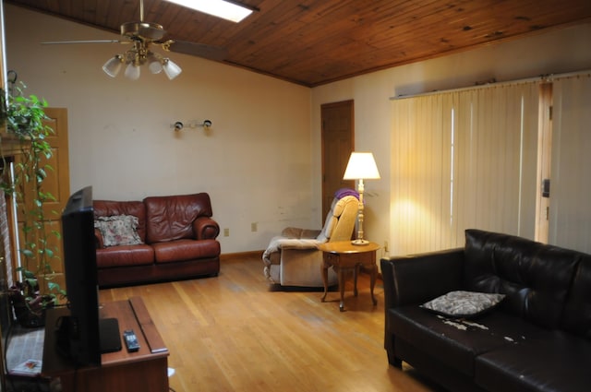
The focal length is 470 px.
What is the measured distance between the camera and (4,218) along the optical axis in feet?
9.82

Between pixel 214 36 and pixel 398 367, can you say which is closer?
pixel 398 367

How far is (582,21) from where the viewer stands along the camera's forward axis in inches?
124

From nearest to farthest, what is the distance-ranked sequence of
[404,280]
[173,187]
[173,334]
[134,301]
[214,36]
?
[134,301]
[404,280]
[173,334]
[214,36]
[173,187]

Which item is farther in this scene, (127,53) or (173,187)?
(173,187)

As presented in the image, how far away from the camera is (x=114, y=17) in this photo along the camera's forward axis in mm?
5066

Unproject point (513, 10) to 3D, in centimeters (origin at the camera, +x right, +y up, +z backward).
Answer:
(146, 124, -316)

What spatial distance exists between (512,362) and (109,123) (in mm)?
5012

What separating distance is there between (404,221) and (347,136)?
1.58 meters

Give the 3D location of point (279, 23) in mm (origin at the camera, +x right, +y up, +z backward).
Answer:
(-146, 1563, -4273)

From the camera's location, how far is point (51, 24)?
5.32 m

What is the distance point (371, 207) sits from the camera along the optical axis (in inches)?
211

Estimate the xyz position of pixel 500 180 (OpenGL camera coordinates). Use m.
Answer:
(1.64, 0.13, -3.76)

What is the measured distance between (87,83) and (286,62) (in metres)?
2.36

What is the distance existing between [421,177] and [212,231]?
2480 millimetres

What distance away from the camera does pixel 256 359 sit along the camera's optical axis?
3.32 metres

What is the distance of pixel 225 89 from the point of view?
6.25 metres

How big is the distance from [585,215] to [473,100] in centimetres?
130

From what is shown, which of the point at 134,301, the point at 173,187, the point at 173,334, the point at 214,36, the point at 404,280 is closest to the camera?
the point at 134,301

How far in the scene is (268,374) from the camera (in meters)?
3.11

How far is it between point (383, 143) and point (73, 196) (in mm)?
3683

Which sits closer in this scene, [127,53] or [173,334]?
[127,53]

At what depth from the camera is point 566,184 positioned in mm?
3275
